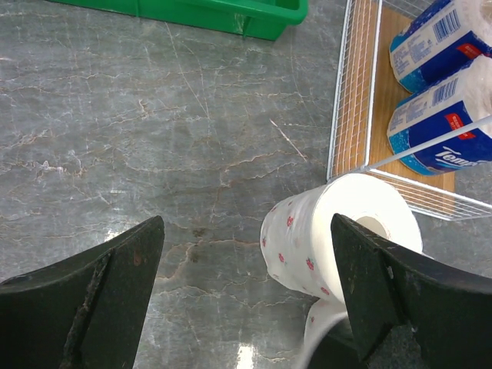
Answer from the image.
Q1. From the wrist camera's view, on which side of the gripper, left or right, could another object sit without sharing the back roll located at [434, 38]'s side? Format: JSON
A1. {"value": "left"}

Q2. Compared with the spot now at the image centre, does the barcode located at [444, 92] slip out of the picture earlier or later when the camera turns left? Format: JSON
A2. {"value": "earlier"}

